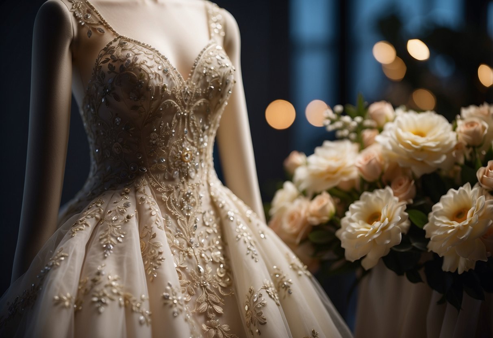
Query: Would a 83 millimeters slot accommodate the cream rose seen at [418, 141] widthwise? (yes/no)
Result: no
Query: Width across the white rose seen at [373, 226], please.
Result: 93 millimeters
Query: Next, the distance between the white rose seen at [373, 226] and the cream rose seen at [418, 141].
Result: 161 millimeters
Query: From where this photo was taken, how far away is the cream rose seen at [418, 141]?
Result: 960 millimeters
